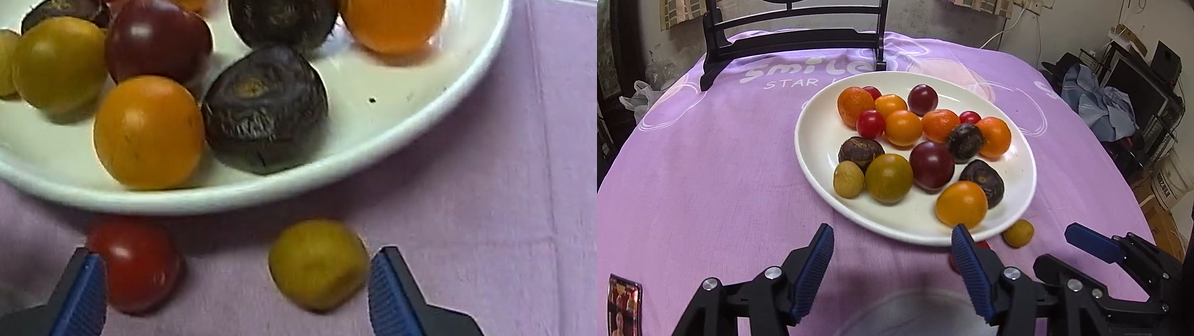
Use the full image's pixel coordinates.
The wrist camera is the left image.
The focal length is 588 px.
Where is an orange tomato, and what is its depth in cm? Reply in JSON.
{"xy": [147, 132], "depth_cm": 17.6}
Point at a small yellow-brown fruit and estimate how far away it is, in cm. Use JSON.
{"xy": [318, 263], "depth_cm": 15.6}
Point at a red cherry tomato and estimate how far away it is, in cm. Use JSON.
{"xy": [135, 263], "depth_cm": 16.6}
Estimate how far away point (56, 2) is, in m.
0.260
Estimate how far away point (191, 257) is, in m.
0.188
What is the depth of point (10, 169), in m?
0.179
